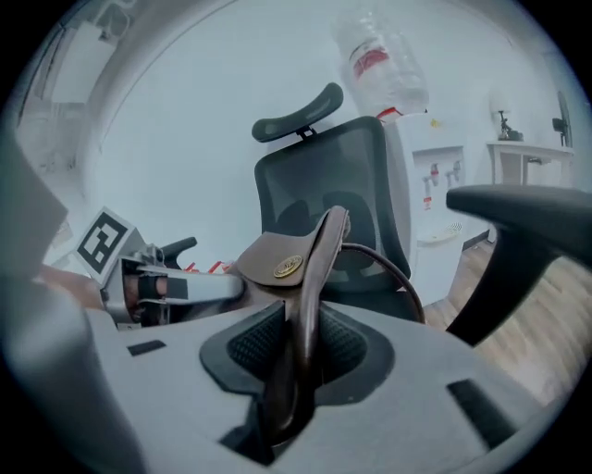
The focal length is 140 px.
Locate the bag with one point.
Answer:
(293,263)

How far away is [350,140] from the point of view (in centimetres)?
40.4

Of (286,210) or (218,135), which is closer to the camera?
(286,210)

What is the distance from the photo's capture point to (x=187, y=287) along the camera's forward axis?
0.104m

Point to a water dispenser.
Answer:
(434, 180)

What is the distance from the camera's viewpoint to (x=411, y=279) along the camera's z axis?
0.461 m

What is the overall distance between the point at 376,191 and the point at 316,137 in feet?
1.038

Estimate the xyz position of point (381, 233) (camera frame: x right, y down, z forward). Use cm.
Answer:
(22.5, 0.0, 34.0)

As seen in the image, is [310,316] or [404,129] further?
[404,129]

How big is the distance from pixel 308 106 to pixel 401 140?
343 millimetres

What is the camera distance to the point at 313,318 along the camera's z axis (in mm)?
96

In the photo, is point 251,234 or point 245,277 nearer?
point 245,277

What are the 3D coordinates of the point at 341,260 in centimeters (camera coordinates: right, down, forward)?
(13.7, 8.3, 41.3)

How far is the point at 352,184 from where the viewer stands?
39.0 centimetres

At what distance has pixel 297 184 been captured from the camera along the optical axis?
48.3cm

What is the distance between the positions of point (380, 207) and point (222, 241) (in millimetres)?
806

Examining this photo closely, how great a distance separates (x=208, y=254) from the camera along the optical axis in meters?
0.822

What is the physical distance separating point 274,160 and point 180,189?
619 millimetres

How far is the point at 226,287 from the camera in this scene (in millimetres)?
128
